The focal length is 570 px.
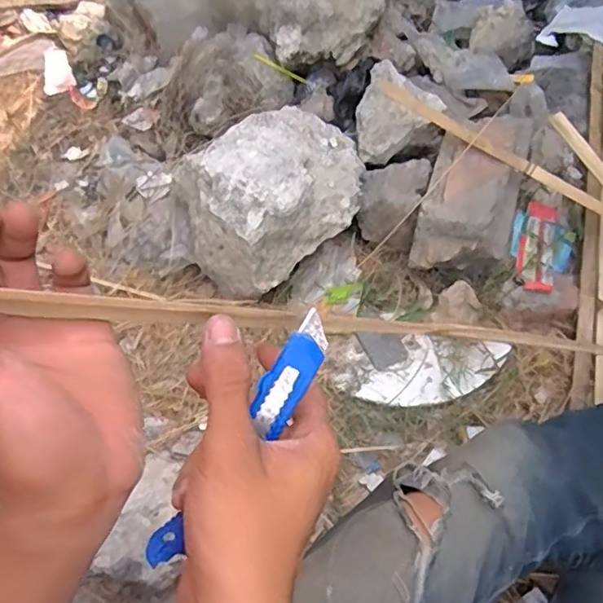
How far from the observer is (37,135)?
1.21 meters

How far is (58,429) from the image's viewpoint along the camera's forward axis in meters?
0.23

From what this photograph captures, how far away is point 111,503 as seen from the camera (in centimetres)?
25.6

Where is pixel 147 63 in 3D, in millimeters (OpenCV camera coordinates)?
(-367, -569, 1371)

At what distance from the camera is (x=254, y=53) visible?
1149 mm

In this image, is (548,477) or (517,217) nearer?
(548,477)

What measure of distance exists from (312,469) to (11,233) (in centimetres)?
17.7

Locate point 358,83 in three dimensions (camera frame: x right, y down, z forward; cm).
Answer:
(10.8, -41.4, 109.0)

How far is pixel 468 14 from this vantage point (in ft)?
4.21

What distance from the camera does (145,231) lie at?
3.303ft

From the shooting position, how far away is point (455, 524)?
48.9 centimetres

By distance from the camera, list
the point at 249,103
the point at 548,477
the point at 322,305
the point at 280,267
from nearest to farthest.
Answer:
the point at 548,477
the point at 280,267
the point at 322,305
the point at 249,103

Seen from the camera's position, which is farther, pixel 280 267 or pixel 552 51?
pixel 552 51

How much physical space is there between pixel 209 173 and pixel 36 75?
2.344ft

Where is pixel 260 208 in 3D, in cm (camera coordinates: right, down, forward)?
(-6.0, -13.6, 83.5)

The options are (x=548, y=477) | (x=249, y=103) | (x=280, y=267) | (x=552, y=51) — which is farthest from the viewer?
(x=552, y=51)

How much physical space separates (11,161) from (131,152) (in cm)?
24.8

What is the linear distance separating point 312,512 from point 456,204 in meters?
0.73

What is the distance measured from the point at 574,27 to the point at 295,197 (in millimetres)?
841

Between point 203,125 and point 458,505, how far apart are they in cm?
88.6

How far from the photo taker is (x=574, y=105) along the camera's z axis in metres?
1.13

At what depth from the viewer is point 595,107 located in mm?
1110

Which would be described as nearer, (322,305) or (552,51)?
(322,305)
